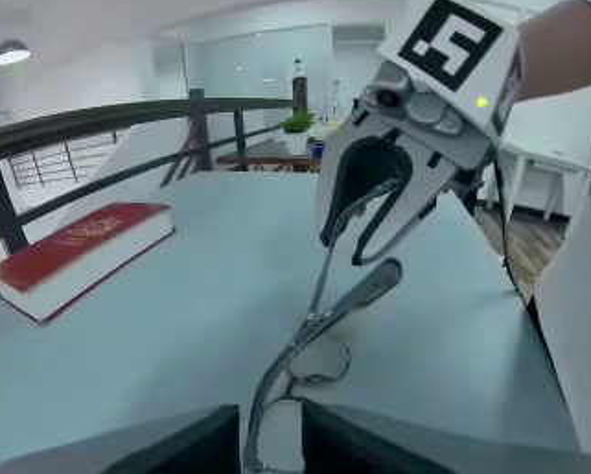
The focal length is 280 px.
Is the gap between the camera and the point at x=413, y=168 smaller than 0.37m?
yes

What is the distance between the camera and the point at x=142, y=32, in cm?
341.7cm

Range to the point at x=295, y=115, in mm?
1258mm

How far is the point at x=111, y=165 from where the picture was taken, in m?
2.597m

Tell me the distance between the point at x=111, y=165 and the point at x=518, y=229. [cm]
429.3cm

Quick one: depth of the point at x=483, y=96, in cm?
13.9cm

